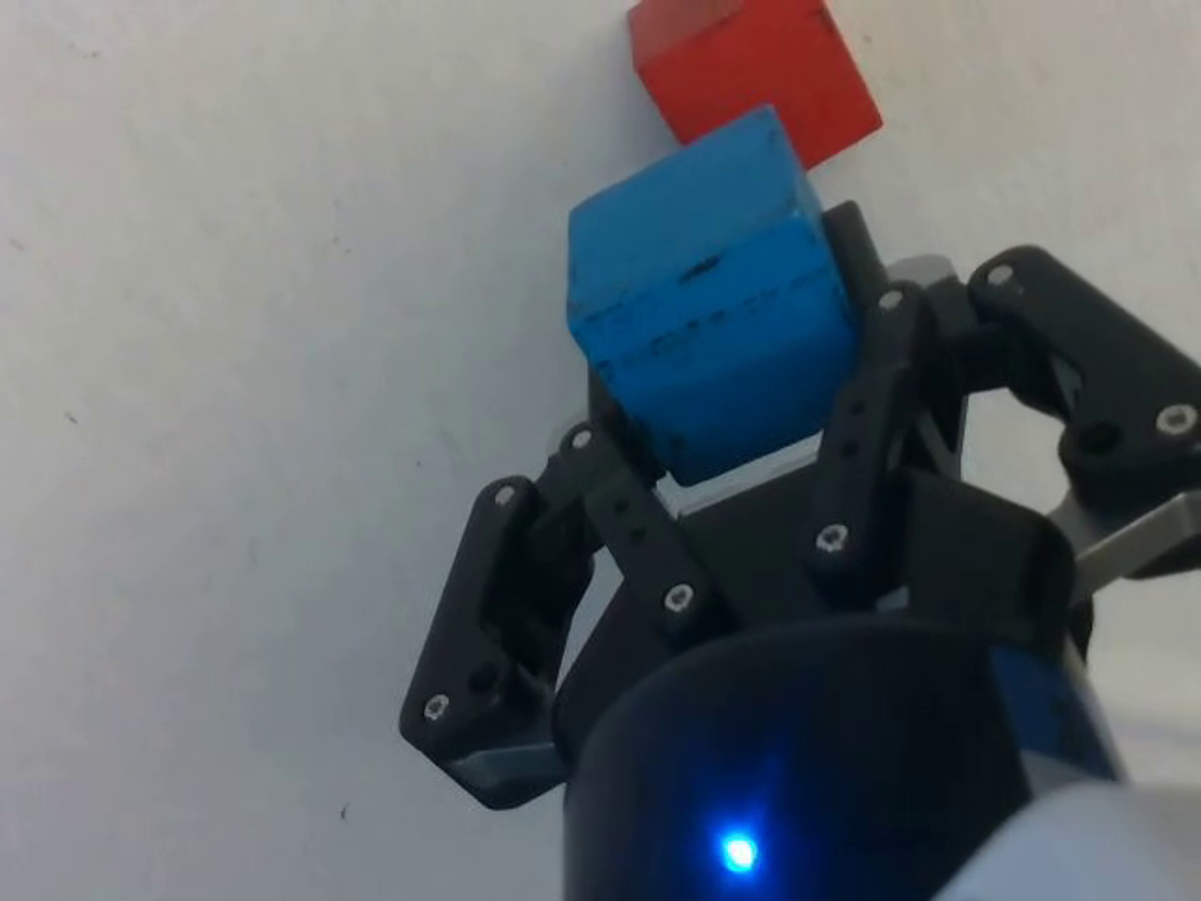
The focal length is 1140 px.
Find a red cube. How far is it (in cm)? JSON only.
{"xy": [755, 70], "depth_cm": 29.7}
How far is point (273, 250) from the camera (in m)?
0.379
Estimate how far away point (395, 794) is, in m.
0.562
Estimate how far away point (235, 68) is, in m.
0.342
